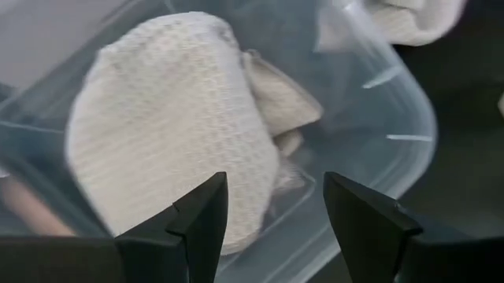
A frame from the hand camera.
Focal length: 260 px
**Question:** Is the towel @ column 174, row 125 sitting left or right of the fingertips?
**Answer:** Left

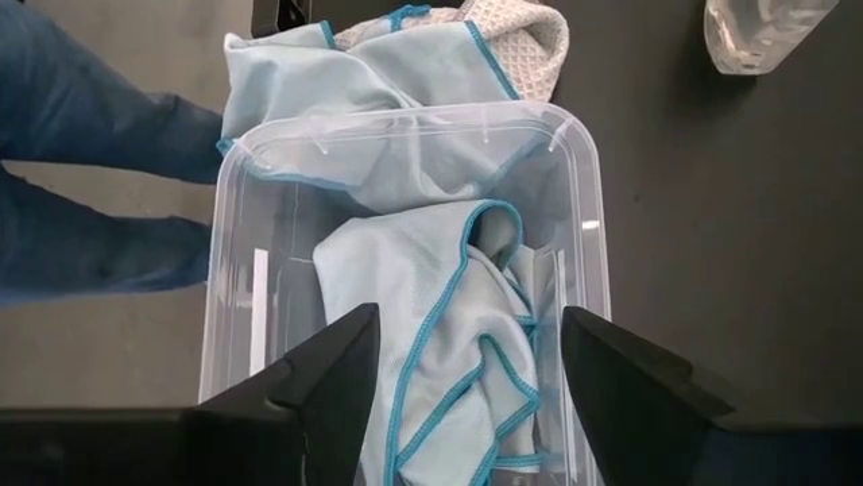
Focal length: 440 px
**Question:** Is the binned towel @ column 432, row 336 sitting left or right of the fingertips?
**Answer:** Left

